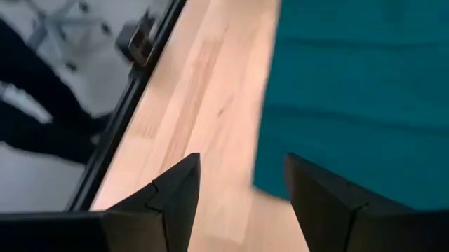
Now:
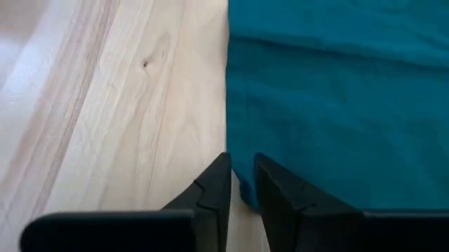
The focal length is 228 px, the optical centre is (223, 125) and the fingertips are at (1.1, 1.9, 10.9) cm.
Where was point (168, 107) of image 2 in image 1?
[229, 141]
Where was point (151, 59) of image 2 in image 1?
[222, 111]
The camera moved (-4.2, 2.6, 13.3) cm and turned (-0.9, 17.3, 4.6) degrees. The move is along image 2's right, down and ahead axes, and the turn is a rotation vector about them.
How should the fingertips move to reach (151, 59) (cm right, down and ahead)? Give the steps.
In image 1: (222, 111)
Lens distortion: small
Without the rotation = (222, 111) rotated by (0.9, -17.3, -4.6) degrees = (150, 110)
Parallax in y = 110 - 59 = 51 px
Pixels from centre = 110 - 125 = -15 px
Depth = (focal length * move down - pixels from centre * move ahead) / parallax = (228 * 2.6 - (-15) * 13.3) / 51 = (592.8 - (-199.5)) / 51 = 792.3 / 51 = 15.5 cm
Right of the camera = (x - centre x) * depth / focal length = (151 - 223) * 15.5 / 228 = -4.9 cm
Down from the camera = (y - centre y) * depth / focal length = (59 - 125) * 15.5 / 228 = -4.5 cm
From the fingertips = (right, down, depth) - fingertips = (-4.9, -4.5, 15.5) - (1.1, 1.9, 10.9) = (-6.0, -6.4, 4.6) cm
Would the fingertips close on that exact spot? no
